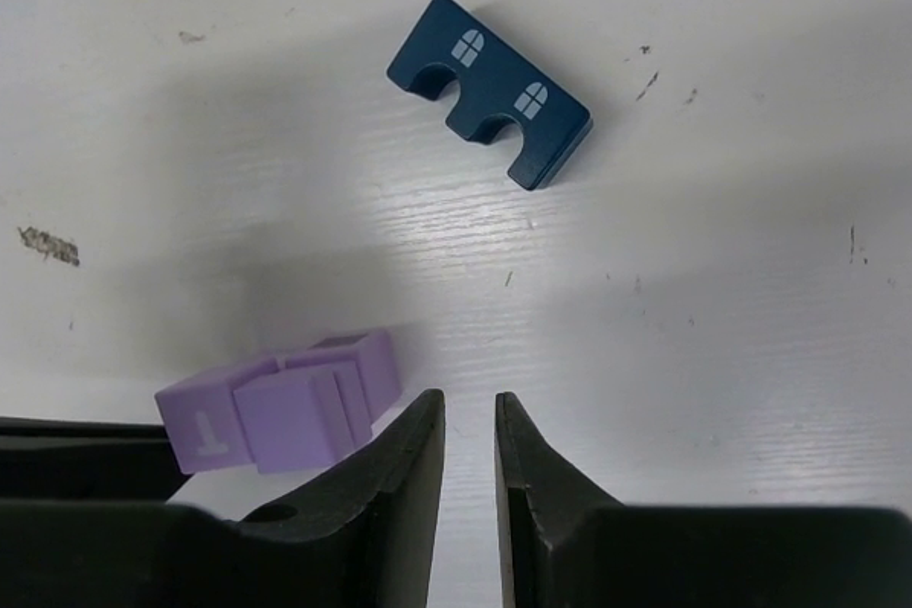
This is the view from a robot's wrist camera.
Q: Of the two ends of the x-interval covering the purple block at (x=292, y=412) and the dark blue block at (x=449, y=46), which, right or left, is set by the dark blue block at (x=449, y=46)?
A: Right
Q: Is a right pan the correct fix for the purple block at (x=292, y=412) being off-centre?
A: No
